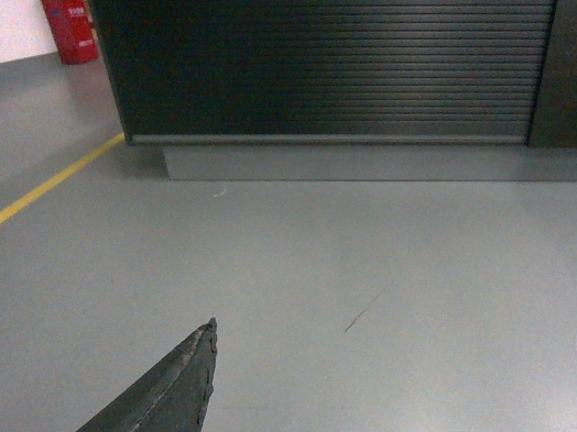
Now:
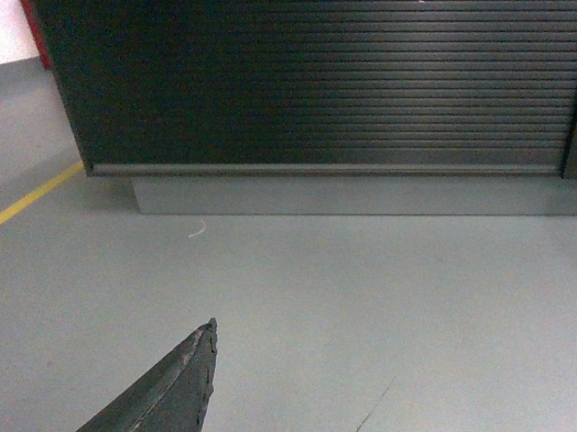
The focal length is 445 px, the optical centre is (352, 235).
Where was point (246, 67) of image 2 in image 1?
[263, 52]
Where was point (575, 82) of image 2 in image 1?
[535, 65]
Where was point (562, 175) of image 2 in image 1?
[527, 144]
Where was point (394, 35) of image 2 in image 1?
[386, 25]
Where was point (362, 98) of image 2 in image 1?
[360, 78]
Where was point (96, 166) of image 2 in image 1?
[134, 137]
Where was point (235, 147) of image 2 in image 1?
[253, 120]
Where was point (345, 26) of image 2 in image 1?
[346, 18]
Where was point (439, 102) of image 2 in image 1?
[424, 82]
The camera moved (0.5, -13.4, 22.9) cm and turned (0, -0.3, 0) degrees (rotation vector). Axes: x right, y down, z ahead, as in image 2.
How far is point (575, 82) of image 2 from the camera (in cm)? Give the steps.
In image 1: (535, 65)
Lens distortion: small
Corrected for the turn = (535, 65) rotated by (0, 0.3, 0) degrees = (538, 65)
Disparity in x = 538 − 575 = -37 px
Pixels from centre = 538 − 352 = 186 px
Depth = (focal length × move right − pixels from centre × move ahead) / disparity = (445 × 0.5 − 186 × 22.9) / (-37) = (222.5 − 4259.4) / (-37) = -4036.9 / (-37) = 109.1 cm
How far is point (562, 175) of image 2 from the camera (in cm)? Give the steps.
In image 1: (527, 144)
Lens distortion: small
Corrected for the turn = (527, 144) rotated by (0, 0.3, 0) degrees = (530, 144)
Disparity in x = 530 − 562 = -32 px
Pixels from centre = 530 − 352 = 178 px
Depth = (focal length × move right − pixels from centre × move ahead) / disparity = (445 × 0.5 − 178 × 22.9) / (-32) = (222.5 − 4076.2) / (-32) = -3853.7 / (-32) = 120.4 cm
